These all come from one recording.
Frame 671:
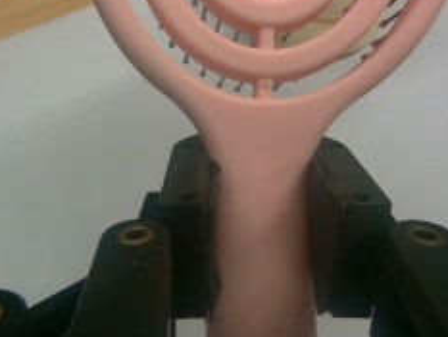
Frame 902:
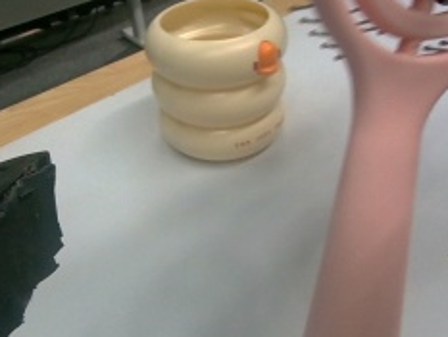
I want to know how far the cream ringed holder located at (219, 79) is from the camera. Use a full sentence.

The cream ringed holder located at (219, 79) appears at a camera distance of 0.272 m.

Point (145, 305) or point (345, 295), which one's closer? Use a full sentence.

Between point (345, 295) and point (145, 305), the one more in the foreground is point (345, 295).

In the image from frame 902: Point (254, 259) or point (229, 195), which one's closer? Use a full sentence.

Of point (229, 195) and point (254, 259), the shallower in depth is point (254, 259).

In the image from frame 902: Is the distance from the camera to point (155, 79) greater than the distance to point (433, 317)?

Yes

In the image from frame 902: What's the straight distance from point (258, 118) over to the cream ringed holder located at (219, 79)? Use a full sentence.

The real-world distance between point (258, 118) and the cream ringed holder located at (219, 79) is approximately 0.047 m.

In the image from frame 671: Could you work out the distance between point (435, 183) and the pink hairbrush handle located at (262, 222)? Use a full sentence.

The actual distance between point (435, 183) and the pink hairbrush handle located at (262, 222) is close to 0.191 m.

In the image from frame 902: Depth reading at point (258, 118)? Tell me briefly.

The depth of point (258, 118) is 0.304 m.

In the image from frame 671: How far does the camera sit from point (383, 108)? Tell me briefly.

Measured from the camera, point (383, 108) is 0.267 m away.

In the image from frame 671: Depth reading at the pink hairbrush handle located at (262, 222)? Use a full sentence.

The z-distance from the camera to the pink hairbrush handle located at (262, 222) is 0.079 m.

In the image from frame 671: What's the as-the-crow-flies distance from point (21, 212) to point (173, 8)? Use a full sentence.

The segment joining point (21, 212) and point (173, 8) has a length of 0.192 m.

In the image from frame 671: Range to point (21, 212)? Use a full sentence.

By my estimate, point (21, 212) is 0.226 m from the camera.

